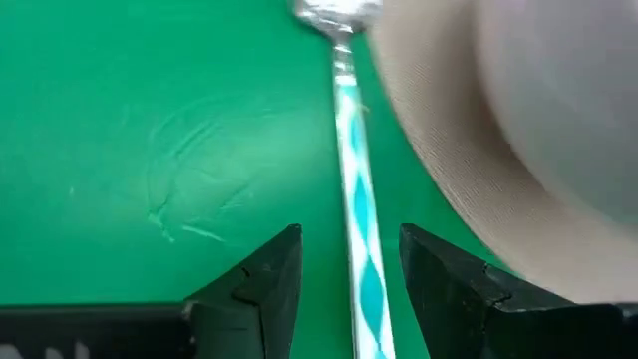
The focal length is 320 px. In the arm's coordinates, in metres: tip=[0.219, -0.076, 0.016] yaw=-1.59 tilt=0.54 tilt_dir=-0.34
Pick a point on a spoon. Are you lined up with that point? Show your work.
Spoon: pixel (356, 234)
Where the gripper would land: (334, 238)
Offset right in the image: about 0.008 m
Offset up in the image: about 0.001 m
Image right, in the arm's axes = (cos(yaw), sin(yaw)) = (cos(-1.59), sin(-1.59)) = (-0.019, -1.000)
Image up, in the arm's axes = (-sin(yaw), cos(yaw)) = (1.000, -0.019)
Move = offset right * image right + offset up * image up = 0.008 * (-0.019, -1.000) + 0.001 * (1.000, -0.019) = (0.001, -0.008) m
Goal = tip + move = (0.219, -0.076) + (0.001, -0.008) = (0.220, -0.084) m
Length of the move = sqrt(0.001^2 + (-0.008)^2) = 0.008 m
Lined up (within 0.02 m)? 0.008 < 0.02, so yes
